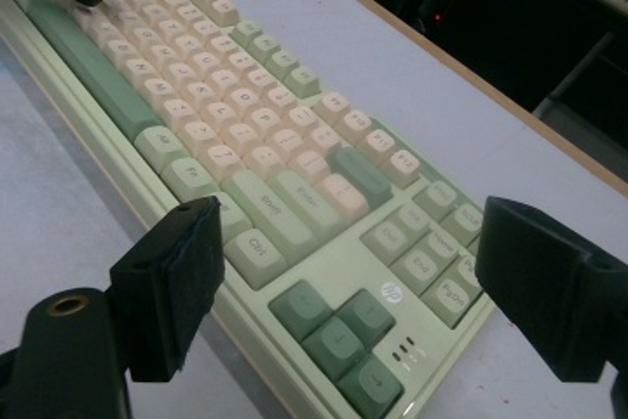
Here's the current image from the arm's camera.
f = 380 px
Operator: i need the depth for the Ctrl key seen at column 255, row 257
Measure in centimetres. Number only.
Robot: 15.0
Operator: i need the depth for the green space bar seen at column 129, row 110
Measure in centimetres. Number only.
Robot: 18.1
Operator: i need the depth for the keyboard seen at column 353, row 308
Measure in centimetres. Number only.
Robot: 15.0
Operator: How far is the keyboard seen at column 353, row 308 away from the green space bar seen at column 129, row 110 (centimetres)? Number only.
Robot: 13.9
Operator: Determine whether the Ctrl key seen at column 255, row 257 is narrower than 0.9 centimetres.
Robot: no
